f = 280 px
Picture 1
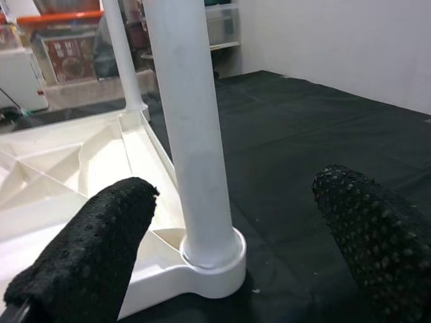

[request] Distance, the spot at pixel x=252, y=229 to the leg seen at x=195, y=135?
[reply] 6.2 in
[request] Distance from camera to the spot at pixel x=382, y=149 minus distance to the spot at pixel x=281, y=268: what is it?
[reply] 7.2 in
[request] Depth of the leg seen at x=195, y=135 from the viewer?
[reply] 7.2 in
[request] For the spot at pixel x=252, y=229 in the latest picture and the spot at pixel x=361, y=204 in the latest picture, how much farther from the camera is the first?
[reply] 8.8 in
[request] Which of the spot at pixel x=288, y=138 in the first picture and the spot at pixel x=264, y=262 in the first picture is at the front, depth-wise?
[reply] the spot at pixel x=264, y=262 in the first picture
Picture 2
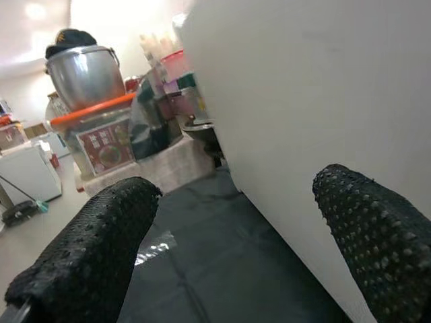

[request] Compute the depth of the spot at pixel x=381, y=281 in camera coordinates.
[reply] 2.6 in
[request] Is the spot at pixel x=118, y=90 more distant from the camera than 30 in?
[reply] yes
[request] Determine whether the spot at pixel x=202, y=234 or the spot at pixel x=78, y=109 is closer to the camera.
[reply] the spot at pixel x=202, y=234
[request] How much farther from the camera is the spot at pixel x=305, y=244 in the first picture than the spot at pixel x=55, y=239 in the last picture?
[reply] 8.3 in
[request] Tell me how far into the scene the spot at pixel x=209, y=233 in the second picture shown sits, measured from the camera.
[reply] 20.4 in
